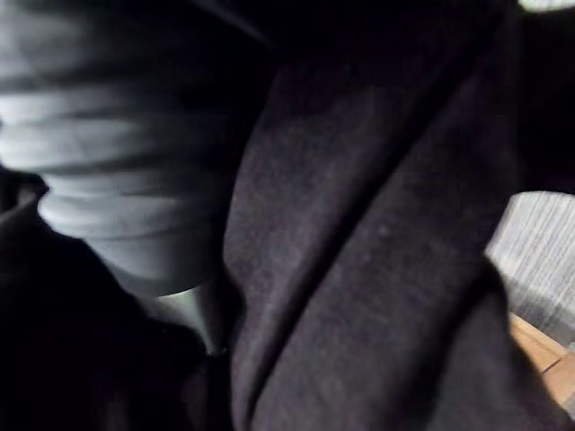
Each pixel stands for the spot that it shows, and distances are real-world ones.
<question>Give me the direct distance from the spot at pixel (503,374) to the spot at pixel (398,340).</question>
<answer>Close to 1.2 in.</answer>
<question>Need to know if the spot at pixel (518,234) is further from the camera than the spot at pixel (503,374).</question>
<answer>yes</answer>
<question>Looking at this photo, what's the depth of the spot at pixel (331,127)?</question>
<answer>About 2.4 in.</answer>
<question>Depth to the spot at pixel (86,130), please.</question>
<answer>The spot at pixel (86,130) sits about 2.0 in away.</answer>
